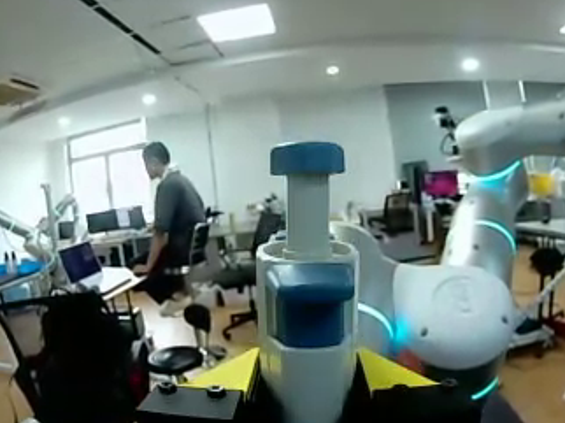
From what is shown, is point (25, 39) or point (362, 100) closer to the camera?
point (25, 39)

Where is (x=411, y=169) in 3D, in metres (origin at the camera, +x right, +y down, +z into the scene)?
(1.879, -0.618, 5.200)

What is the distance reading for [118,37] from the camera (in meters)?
2.762

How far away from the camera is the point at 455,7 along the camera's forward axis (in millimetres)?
2788

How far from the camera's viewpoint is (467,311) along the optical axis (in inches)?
10.00

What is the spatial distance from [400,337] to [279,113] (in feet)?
17.054

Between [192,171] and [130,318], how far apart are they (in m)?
3.215

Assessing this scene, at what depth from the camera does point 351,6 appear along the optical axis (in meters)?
2.826

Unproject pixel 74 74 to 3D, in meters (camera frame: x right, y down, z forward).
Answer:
(-2.206, -1.429, 3.296)

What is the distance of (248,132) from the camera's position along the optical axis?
17.328 ft

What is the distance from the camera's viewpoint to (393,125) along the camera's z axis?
17.257 ft

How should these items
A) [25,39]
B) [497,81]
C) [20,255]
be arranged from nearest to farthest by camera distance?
[25,39], [20,255], [497,81]

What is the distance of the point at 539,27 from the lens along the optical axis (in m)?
2.973

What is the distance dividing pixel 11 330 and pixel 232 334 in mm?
2150

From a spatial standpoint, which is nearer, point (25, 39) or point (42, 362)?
point (42, 362)

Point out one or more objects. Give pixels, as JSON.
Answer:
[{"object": "smooth white-and-blue pipette", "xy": [306, 302]}]

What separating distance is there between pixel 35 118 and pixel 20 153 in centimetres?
117.2

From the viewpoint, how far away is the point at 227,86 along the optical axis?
458.1 cm
